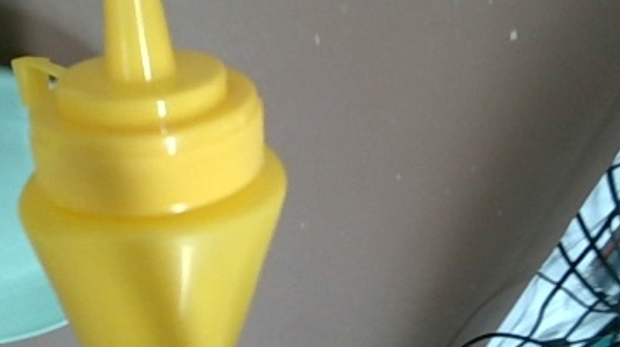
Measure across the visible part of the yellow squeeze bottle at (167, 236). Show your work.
Real span ≈ 4.9 cm
Edge pixels: (51, 278), (283, 195)
Apparent span = sqrt((283 - 51)^2 + (278 - 195)^2) = 246 px
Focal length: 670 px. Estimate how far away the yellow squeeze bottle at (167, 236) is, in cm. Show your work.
Depth = focal length * real span / apparent span = 670 * 4.9 / 246 = 13.3 cm
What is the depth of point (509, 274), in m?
0.605
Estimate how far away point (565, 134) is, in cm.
47.7
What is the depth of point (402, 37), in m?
0.370
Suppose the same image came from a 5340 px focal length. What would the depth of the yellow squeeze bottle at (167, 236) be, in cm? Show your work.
Depth = focal length * real span / apparent span = 5340 * 4.9 / 246 = 106.4 cm
